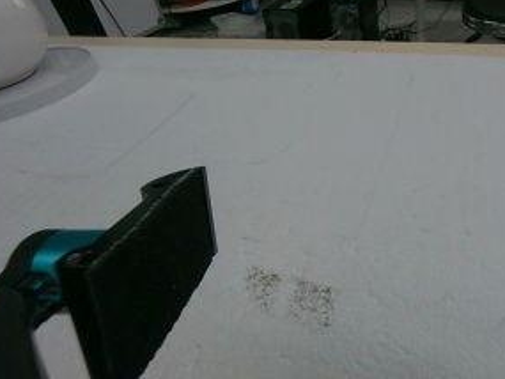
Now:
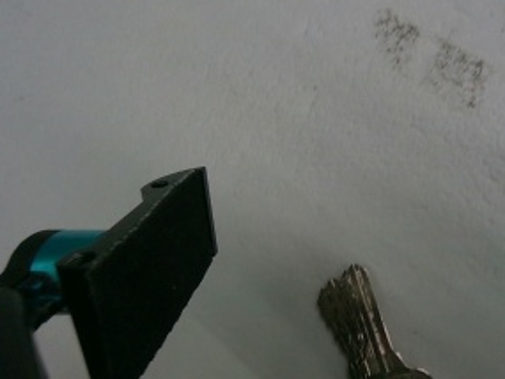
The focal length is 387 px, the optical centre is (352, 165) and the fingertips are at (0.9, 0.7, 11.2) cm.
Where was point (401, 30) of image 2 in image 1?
[266, 280]
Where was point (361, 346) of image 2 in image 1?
out of view
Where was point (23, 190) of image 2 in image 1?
out of view
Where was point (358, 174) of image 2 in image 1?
out of view
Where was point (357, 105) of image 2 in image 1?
[235, 351]
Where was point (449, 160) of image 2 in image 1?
[315, 377]
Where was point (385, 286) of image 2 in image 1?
out of view
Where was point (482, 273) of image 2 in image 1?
out of view
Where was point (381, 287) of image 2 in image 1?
out of view
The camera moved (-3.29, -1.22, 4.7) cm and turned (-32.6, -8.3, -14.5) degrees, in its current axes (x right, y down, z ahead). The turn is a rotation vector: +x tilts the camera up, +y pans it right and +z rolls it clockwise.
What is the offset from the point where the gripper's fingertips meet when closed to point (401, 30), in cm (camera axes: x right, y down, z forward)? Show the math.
Match in image 1: (266, 280)
Lens distortion: small
Without the rotation = (266, 280) rotated by (32.6, 8.3, 14.5) degrees = (326, 37)
Disparity in x = 326 - 401 = -75 px
Pixels from centre = 326 - 352 = -26 px
Depth = (focal length * move right - pixels from centre * move ahead) / disparity = (387 * (-3.29) - (-26) * 4.7) / (-75) = (-1273.23 - (-122.2)) / (-75) = -1151.03 / (-75) = 15.3 cm
Right of the camera = (x - centre x) * depth / focal length = (401 - 352) * 15.3 / 387 = 1.9 cm
Down from the camera = (y - centre y) * depth / focal length = (30 - 165) * 15.3 / 387 = -5.3 cm
Offset = (right, down, depth) - fingertips = (1.9, -5.3, 15.3) - (0.9, 0.7, 11.2) = (1.0, -6.0, 4.1) cm
Is that point where the fingertips would close? no
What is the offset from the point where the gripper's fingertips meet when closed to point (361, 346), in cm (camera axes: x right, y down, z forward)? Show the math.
Match in image 1: out of view, so can't triangulate
Estimated depth ~ 11.6 cm
Right of the camera = (x - centre x) * depth / focal length = (361 - 352) * 11.6 / 387 = 0.3 cm
Down from the camera = (y - centre y) * depth / focal length = (346 - 165) * 11.6 / 387 = 5.4 cm
Offset = (right, down, depth) - fingertips = (0.3, 5.4, 11.6) - (0.9, 0.7, 11.2) = (-0.6, 4.7, 0.4) cm
Is that point where the fingertips would close? no
